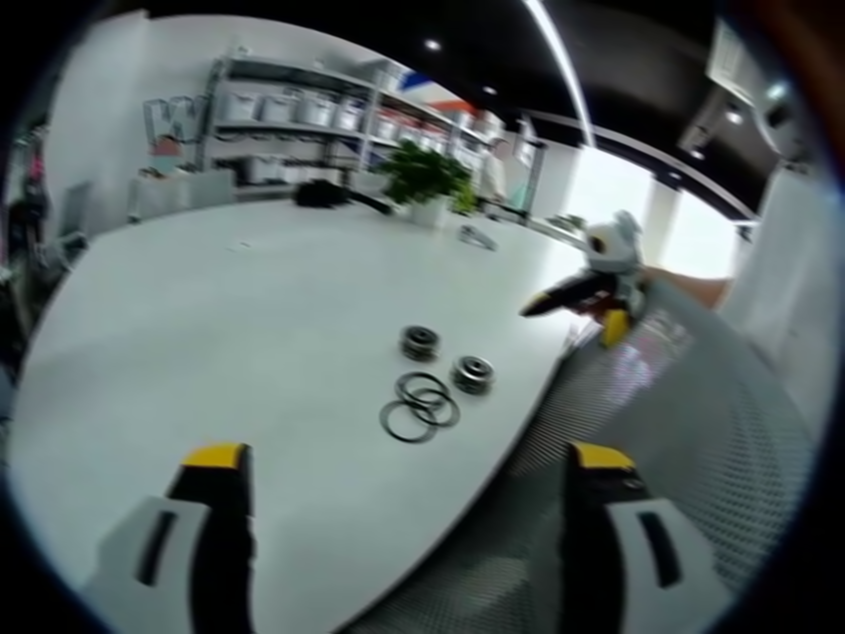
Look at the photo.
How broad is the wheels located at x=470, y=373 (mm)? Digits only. 41
